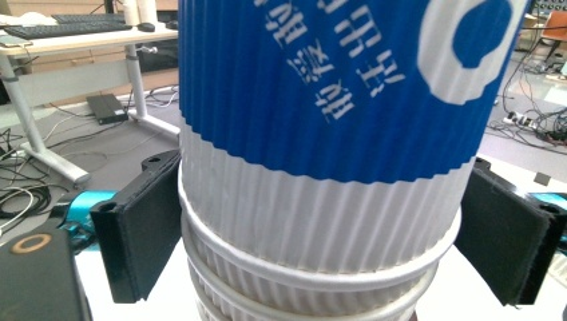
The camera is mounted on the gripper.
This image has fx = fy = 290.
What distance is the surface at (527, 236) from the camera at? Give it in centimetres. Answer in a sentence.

The camera is separated from the surface at (527, 236) by 6.5 cm.

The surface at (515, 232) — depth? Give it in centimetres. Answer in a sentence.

In camera coordinates, the surface at (515, 232) has a depth of 6.7 cm.

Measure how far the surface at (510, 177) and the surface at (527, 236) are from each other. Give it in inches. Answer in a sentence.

The Euclidean distance from the surface at (510, 177) to the surface at (527, 236) measures 21.9 in.

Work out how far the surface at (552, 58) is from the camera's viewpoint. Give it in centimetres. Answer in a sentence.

Looking through the camera, the surface at (552, 58) is about 434.2 cm away.

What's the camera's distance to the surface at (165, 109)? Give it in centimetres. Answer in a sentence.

The surface at (165, 109) is at a depth of 215.3 cm.

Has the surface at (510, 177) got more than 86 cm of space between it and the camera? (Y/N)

N.

